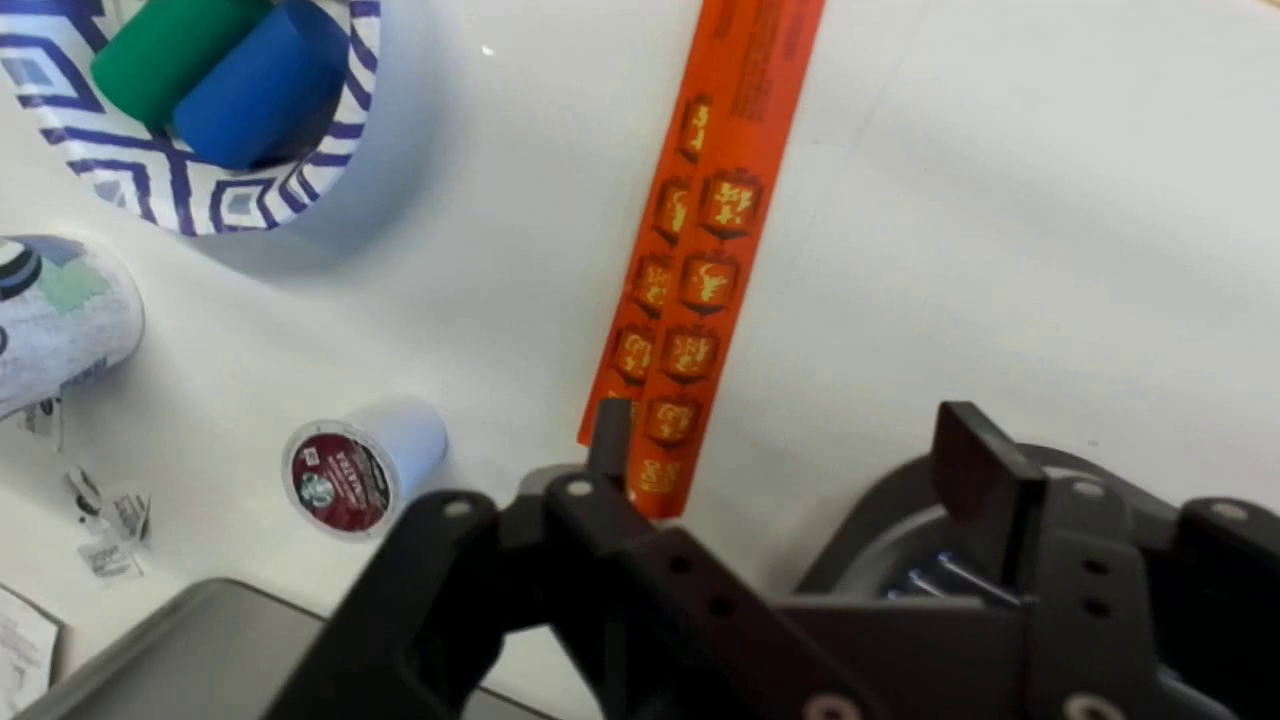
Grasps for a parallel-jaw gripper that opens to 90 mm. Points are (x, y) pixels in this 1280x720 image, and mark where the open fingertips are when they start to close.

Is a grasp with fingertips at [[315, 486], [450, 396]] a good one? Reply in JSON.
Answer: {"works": true}

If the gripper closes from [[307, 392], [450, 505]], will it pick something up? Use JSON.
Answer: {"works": true}

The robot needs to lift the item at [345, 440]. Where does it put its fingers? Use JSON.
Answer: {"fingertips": [[324, 381], [439, 511]]}

